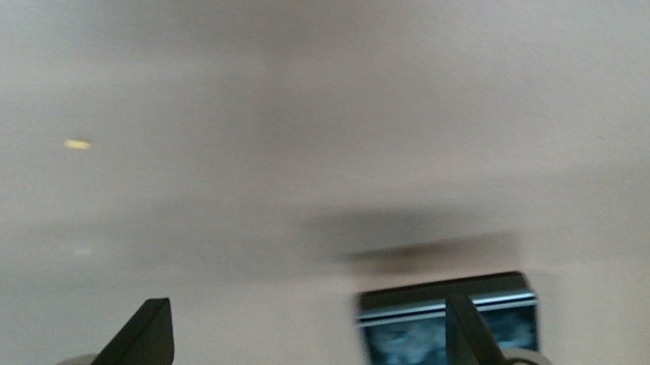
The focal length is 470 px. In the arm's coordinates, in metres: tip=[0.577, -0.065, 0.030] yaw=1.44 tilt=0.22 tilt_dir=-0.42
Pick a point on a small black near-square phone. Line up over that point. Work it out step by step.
Small black near-square phone: pixel (407, 353)
Spot straight below the gripper: (317, 256)
Offset right in the image ≈ 0.037 m
Offset up in the image ≈ -0.039 m
Image right, in the arm's axes = (cos(yaw), sin(yaw)) = (cos(1.44), sin(1.44)) = (0.130, 0.991)
Image up, in the arm's axes = (-sin(yaw), cos(yaw)) = (-0.991, 0.130)
Move = offset right * image right + offset up * image up = 0.037 * (0.130, 0.991) + (-0.039) * (-0.991, 0.130) = (0.043, 0.032) m
Goal = tip + move = (0.577, -0.065) + (0.043, 0.032) = (0.620, -0.033) m
Distance to move = sqrt(0.043^2 + 0.032^2) = 0.054 m
Lined up already (within 0.02 m)? 0.054 >= 0.02, so no
